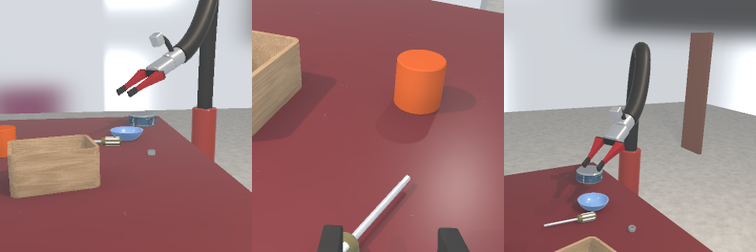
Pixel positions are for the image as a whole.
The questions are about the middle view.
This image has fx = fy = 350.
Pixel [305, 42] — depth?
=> 58.3 cm
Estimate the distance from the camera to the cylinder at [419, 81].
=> 39.9 cm
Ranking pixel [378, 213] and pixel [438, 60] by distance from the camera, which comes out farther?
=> pixel [438, 60]
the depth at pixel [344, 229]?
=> 29.2 cm
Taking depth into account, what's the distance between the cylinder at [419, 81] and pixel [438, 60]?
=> 3.8 cm
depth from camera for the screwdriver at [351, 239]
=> 26.3 cm
